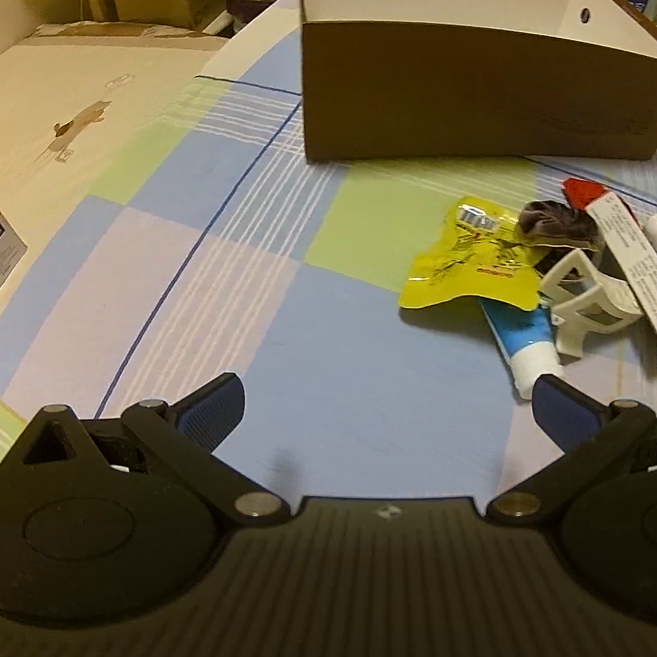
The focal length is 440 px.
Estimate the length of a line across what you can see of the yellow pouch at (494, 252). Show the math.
Real span ≈ 7.7 cm
Endpoints: (425, 251), (542, 254)
Apparent span = sqrt((542 - 425)^2 + (254 - 251)^2) = 117 px
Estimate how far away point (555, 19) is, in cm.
49.0
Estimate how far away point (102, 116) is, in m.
0.763
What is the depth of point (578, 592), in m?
0.040
